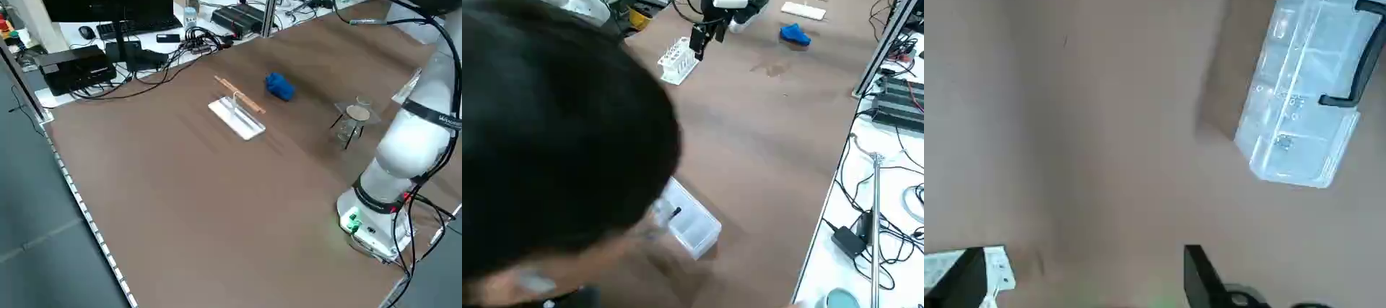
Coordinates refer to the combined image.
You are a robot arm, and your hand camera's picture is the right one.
1. How far apart sideways are the gripper tips and the black handle at <1370, 60>, and in what direction? In meters, please. Roughly is fine.
right by 0.33
2. how much further forward from the gripper tips to the black handle at <1370, 60>
In meters, please. Roughly is fine.
0.27
